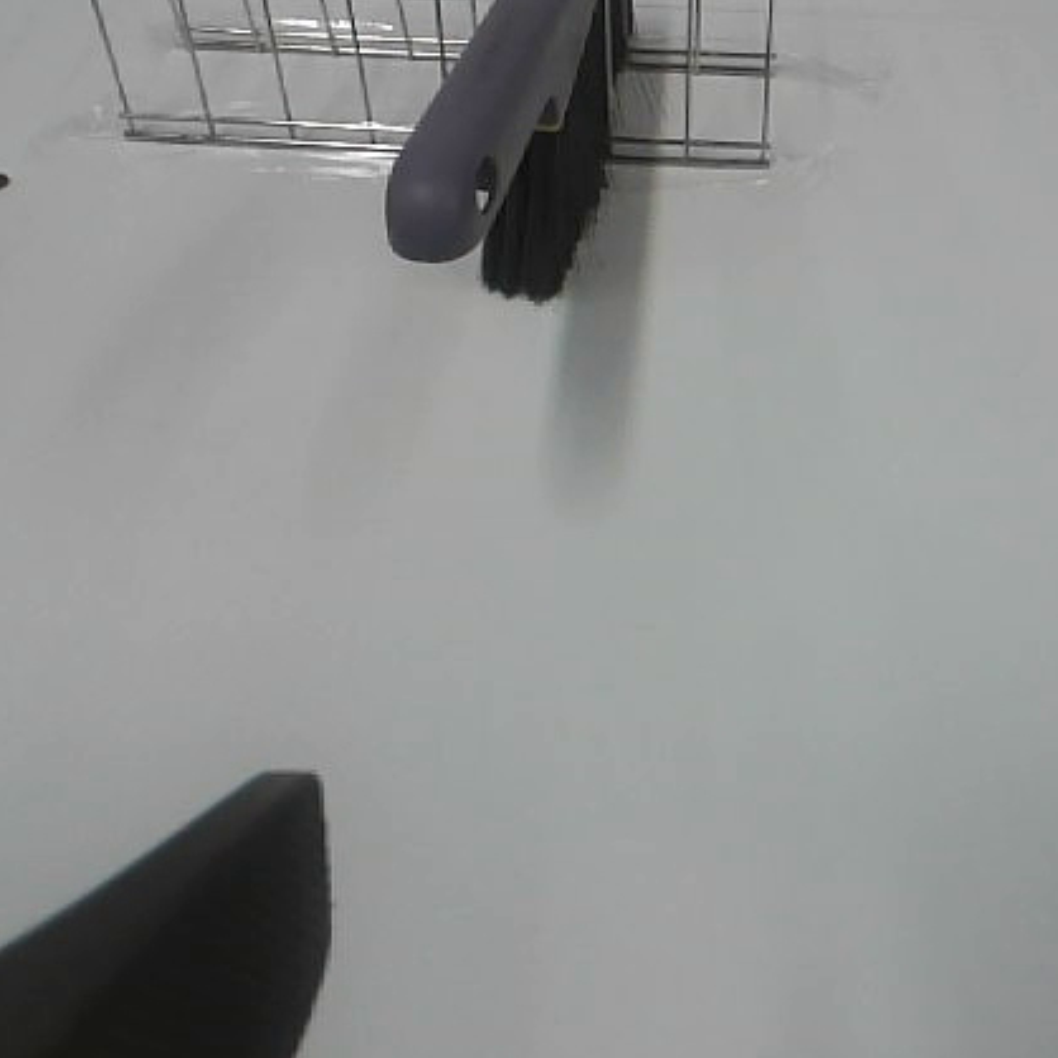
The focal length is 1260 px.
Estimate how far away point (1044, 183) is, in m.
0.59
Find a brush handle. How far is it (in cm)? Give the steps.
Location: (510, 84)
Edges: (447, 81), (531, 133)
Size in pixels = √((531 - 447)² + (133 - 81)²) = 99 px
Actual size ≈ 3.0 cm
Distance from the camera = focal length · actual size / size in pixels = 1260 · 3.0 / 99 = 38.2 cm
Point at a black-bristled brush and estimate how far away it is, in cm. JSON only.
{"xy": [504, 160], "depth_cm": 38.2}
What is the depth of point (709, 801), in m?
0.38
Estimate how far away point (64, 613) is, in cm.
41.4
